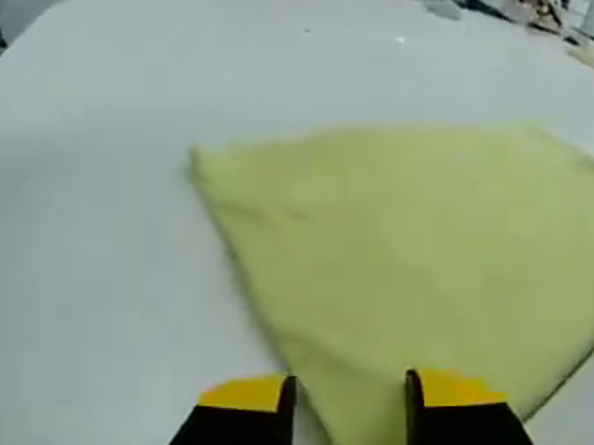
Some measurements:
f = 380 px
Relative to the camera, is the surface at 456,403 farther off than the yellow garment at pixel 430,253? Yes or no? No.
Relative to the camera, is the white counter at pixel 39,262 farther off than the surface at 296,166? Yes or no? No.
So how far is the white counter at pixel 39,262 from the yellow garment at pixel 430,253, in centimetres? 21.1 centimetres.
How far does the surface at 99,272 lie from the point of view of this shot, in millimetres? 165 millimetres.
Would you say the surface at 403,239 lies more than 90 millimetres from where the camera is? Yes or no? Yes.
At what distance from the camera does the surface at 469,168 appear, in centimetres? 26.6 centimetres.
